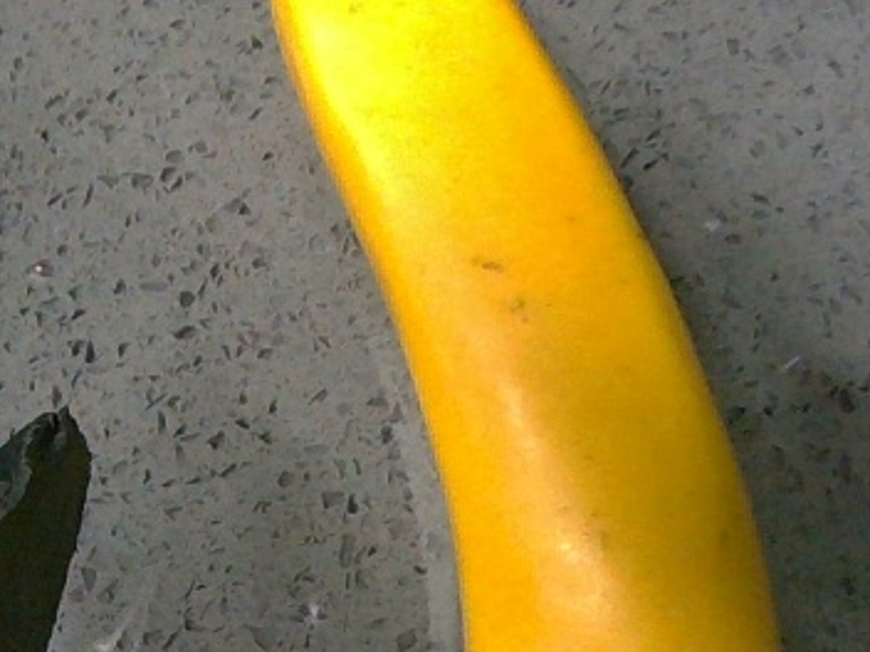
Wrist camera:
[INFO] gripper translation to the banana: right: 18 millimetres / down: 19 millimetres / back: 7 millimetres
